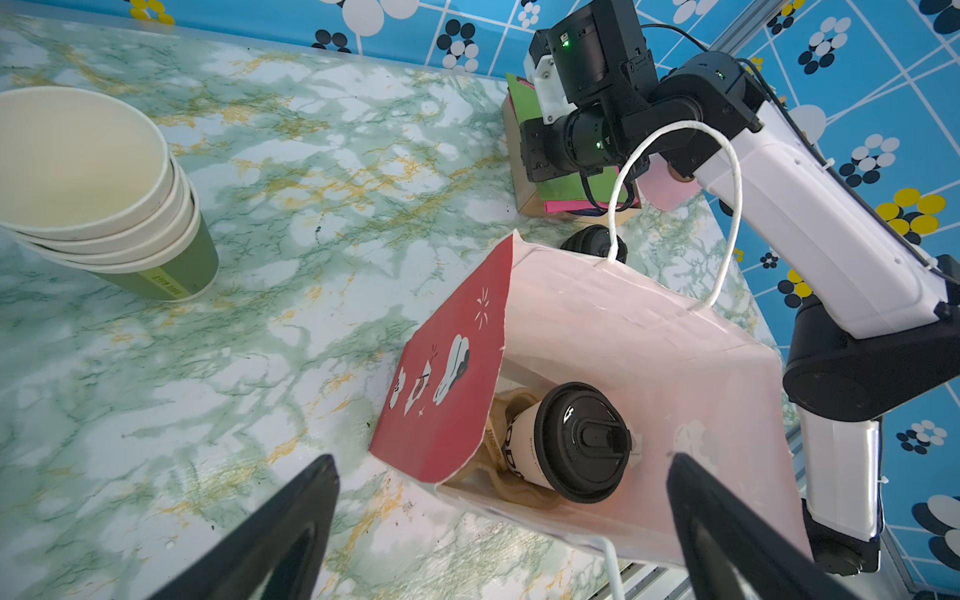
1. Distance, please: fingertips to the takeout coffee near (x=571, y=441).
(a) 0.056 meters
(b) 0.106 meters
(c) 0.200 meters
(c)
2. How far is the paper bag near (x=623, y=338) from the end effector fingertips?
(a) 0.202 meters
(b) 0.817 meters
(c) 1.641 meters
(d) 0.406 meters
(a)
